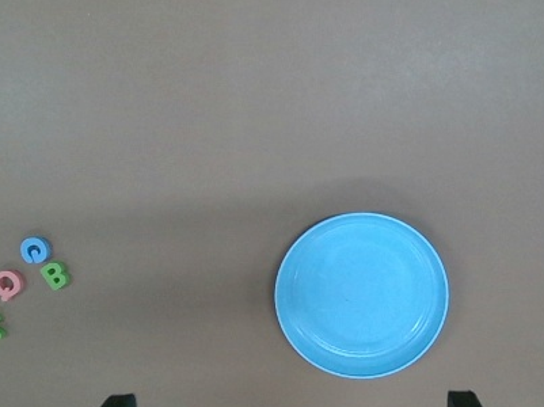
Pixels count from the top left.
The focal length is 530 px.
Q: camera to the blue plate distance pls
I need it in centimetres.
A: 61.9 centimetres
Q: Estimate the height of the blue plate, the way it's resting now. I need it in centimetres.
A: 1.8 centimetres
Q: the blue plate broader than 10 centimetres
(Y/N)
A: Y
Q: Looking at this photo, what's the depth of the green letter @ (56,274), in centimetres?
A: 62.2 centimetres
